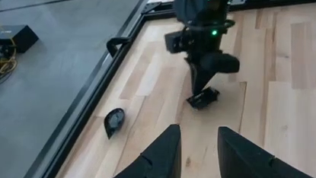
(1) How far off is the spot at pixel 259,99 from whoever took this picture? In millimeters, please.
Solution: The spot at pixel 259,99 sits about 472 millimeters away.
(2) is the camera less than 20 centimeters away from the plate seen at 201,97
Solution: no
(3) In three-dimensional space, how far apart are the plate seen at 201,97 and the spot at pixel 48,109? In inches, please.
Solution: ~78.5 inches
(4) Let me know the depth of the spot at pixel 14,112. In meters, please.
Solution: It's 2.351 meters away.
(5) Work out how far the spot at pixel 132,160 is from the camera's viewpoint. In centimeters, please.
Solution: 48.4 centimeters.
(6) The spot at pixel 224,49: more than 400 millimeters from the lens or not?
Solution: yes
